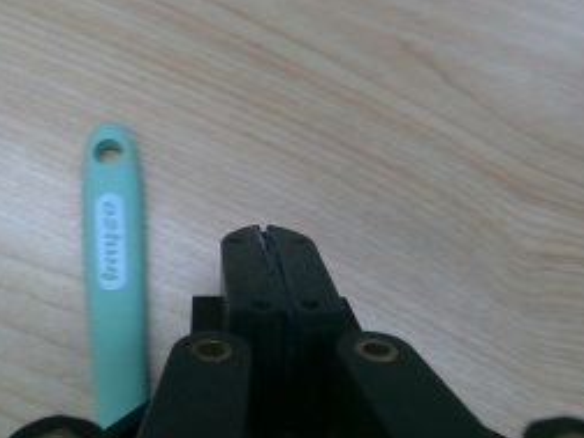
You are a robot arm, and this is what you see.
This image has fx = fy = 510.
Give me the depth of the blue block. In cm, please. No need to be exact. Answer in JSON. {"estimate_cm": null}
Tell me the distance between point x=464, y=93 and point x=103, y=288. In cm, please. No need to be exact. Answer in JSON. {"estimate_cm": 12}
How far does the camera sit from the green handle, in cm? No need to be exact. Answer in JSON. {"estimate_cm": 12}
